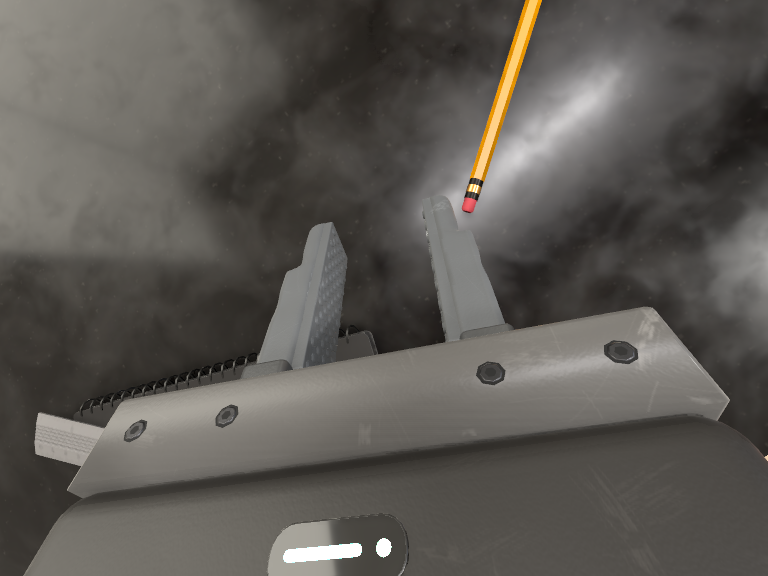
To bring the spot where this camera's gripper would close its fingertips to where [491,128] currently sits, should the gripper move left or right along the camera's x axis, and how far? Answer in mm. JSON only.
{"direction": "right", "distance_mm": 59}

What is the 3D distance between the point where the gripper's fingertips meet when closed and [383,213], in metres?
0.065

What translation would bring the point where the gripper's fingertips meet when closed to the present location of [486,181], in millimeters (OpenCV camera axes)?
(58, -36, 52)

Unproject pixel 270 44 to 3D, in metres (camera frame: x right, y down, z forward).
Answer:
(-0.070, -0.150, 0.223)

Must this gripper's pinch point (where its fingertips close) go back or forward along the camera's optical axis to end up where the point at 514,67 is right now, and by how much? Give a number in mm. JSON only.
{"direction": "forward", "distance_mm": 41}

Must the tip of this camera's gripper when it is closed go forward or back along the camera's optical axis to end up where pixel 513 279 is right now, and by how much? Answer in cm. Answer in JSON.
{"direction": "forward", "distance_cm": 5.1}

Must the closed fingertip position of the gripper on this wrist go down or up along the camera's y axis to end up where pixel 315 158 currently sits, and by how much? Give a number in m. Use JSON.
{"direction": "up", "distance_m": 0.055}

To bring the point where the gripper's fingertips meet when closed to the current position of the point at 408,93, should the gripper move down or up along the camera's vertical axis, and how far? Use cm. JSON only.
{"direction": "up", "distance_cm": 8.9}

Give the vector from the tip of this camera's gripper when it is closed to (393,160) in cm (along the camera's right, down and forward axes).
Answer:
(0.6, -5.1, 6.0)

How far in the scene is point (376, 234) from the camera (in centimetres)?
21.6

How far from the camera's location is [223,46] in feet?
0.750

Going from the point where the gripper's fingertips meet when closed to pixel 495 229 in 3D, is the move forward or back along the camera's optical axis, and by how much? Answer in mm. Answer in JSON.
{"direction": "forward", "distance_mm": 51}

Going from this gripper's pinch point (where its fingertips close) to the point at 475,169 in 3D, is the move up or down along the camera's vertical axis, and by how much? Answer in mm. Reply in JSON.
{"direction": "up", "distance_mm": 41}

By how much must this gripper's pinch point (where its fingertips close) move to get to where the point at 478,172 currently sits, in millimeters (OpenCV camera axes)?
(52, -39, 45)

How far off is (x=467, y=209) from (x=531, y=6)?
4.34 inches

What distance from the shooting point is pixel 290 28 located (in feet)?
0.725

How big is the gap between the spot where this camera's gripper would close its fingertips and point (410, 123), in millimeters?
93

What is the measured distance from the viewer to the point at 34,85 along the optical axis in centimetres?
25.3
